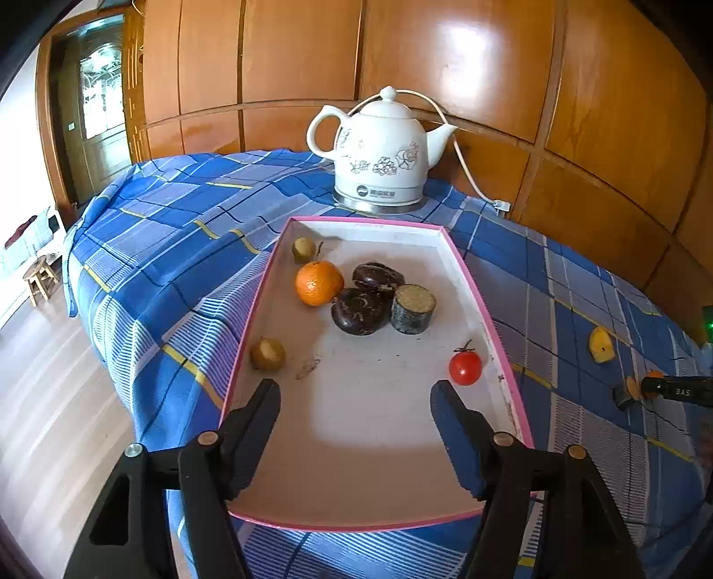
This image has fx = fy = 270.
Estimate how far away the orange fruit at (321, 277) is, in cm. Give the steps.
Real span ≈ 4.0 cm
Edges: (300, 299), (334, 265)
Apparent span = √((334 - 300)² + (299 - 265)²) = 48 px
Distance from the camera = focal length × real span / apparent span = 270 × 4.0 / 48 = 22.5 cm
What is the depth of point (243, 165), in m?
0.58
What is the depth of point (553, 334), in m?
0.25
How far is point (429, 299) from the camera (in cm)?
21.9
